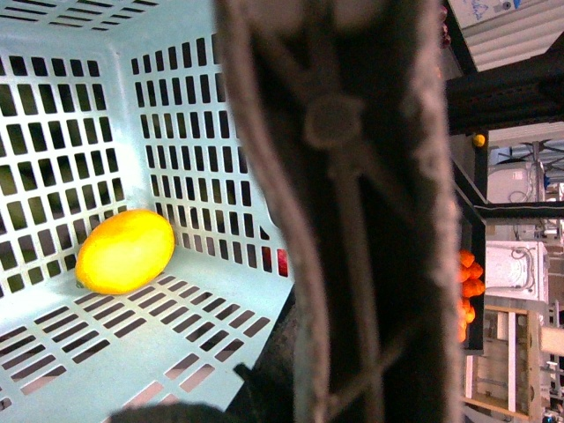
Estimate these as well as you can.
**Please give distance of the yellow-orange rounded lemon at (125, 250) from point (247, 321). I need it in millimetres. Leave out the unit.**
121

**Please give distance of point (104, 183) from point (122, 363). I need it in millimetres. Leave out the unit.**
160

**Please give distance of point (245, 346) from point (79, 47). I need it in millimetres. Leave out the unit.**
265

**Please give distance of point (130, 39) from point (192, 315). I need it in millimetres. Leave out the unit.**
226

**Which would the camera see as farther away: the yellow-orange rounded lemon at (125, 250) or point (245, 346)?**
yellow-orange rounded lemon at (125, 250)

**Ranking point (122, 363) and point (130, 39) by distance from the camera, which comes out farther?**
point (130, 39)

